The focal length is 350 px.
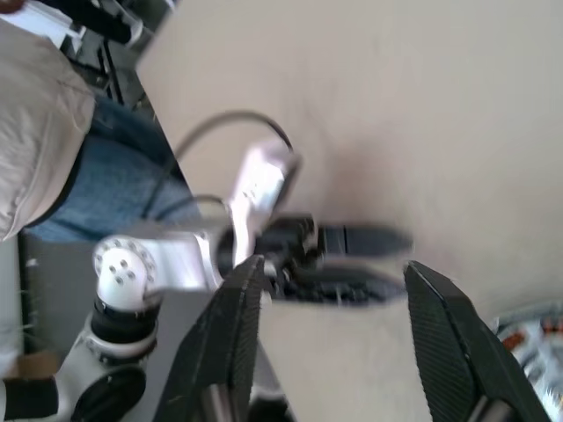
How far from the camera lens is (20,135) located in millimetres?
543

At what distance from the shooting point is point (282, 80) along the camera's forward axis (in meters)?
0.361

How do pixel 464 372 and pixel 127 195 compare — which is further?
pixel 127 195

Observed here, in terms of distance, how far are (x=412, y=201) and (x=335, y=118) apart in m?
0.105

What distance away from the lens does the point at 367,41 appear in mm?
302

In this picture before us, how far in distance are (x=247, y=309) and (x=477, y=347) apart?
1.87 inches

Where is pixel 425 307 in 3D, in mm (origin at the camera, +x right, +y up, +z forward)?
(37, -24, 86)

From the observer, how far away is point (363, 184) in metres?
0.288

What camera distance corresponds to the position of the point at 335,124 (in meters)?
0.314

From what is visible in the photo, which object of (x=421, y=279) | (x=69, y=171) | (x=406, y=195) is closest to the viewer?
(x=421, y=279)

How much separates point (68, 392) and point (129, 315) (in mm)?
101

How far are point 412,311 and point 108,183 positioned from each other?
672 millimetres

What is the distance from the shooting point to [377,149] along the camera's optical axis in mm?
284

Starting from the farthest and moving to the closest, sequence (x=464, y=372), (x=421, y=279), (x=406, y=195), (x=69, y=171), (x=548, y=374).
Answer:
(x=69, y=171)
(x=406, y=195)
(x=548, y=374)
(x=421, y=279)
(x=464, y=372)

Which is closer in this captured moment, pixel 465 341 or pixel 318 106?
pixel 465 341

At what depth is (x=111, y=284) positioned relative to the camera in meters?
0.274

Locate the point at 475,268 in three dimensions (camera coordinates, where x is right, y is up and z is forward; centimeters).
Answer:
(13.3, -3.9, 23.5)

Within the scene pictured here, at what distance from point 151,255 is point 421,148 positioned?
0.715 ft

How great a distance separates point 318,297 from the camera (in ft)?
0.653

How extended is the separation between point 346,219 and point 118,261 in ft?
0.609

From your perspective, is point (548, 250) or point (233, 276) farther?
point (548, 250)

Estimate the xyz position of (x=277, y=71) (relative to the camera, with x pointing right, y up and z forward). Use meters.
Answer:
(-0.001, 0.148, 0.368)

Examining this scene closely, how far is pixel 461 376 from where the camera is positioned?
68 millimetres
